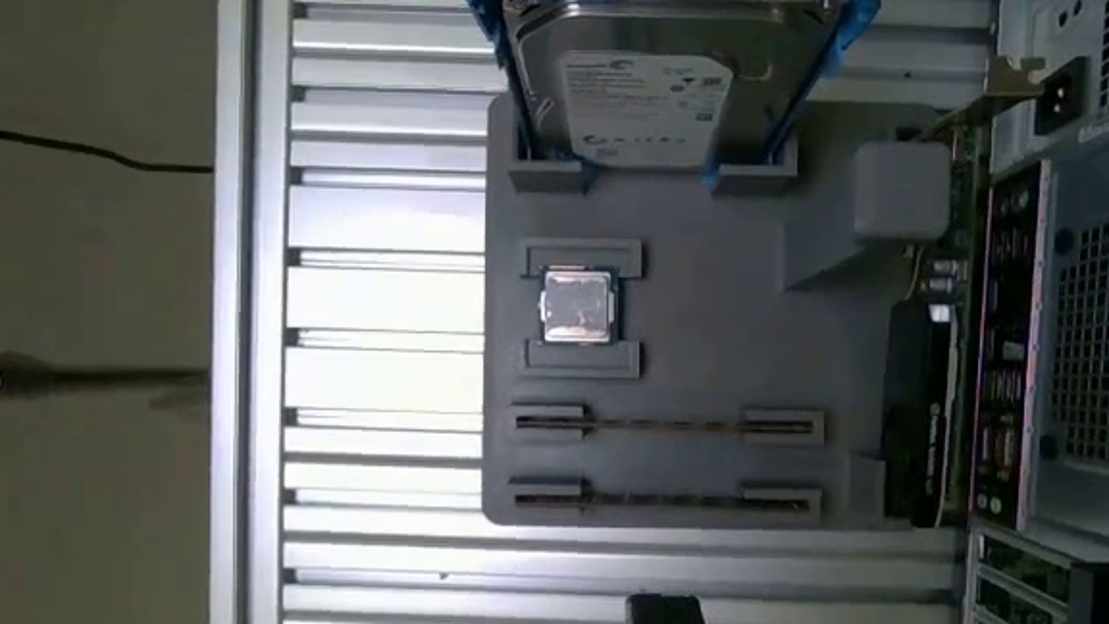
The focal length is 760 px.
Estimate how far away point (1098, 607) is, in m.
0.24
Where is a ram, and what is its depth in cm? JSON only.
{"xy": [667, 501], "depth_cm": 36.3}
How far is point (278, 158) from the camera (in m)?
0.37
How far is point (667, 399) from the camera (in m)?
0.36
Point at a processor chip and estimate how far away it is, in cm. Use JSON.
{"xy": [574, 307], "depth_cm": 35.2}
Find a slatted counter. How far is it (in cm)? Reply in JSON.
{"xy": [380, 580], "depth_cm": 37.9}
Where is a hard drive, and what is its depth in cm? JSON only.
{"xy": [657, 87], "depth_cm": 26.5}
